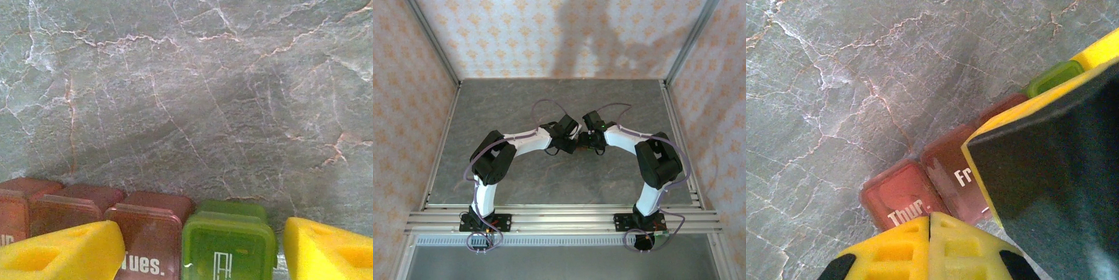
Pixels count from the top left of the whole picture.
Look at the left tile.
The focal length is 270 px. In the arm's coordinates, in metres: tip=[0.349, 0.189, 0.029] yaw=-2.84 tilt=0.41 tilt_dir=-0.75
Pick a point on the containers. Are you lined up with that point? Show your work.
Containers: pixel (147, 241)
Going straight down, the gripper lands at: (199, 230)
Error right in the image: about -0.017 m
Error up in the image: about -0.002 m
Image right, in the arm's axes = (cos(yaw), sin(yaw)) = (cos(-2.84), sin(-2.84)) = (-0.955, -0.297)
Image up, in the arm's axes = (-sin(yaw), cos(yaw)) = (0.297, -0.955)
Move = error right * image right + error up * image up = -0.017 * (-0.955, -0.297) + (-0.002) * (0.297, -0.955) = (0.016, 0.007) m
Target = tip + move = (0.349, 0.189) + (0.016, 0.007) = (0.365, 0.196) m
Distance to move = sqrt(0.016^2 + 0.007^2) = 0.017 m
Lined up (within 0.02 m)? 0.017 < 0.02, so yes
